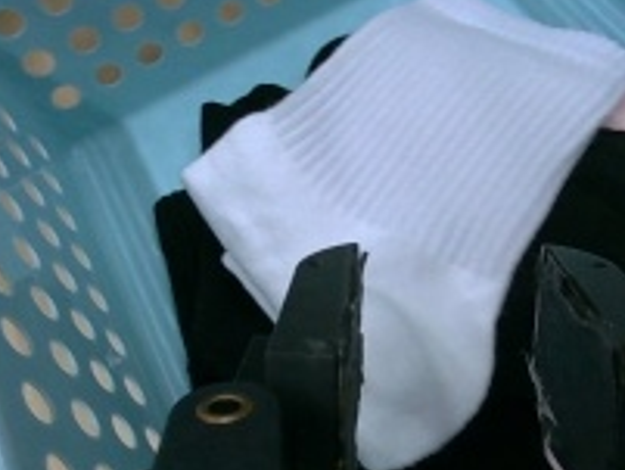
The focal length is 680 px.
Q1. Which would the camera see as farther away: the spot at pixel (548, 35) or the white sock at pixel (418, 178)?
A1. The spot at pixel (548, 35)

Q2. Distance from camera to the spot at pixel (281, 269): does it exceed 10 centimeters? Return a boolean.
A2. True

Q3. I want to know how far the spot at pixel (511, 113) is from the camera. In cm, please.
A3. About 17.1 centimeters

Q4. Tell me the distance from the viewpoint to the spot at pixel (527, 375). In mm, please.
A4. About 150 millimeters

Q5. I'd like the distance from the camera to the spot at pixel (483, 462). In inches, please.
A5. About 6.0 inches

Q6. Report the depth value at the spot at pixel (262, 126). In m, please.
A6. About 0.168 meters

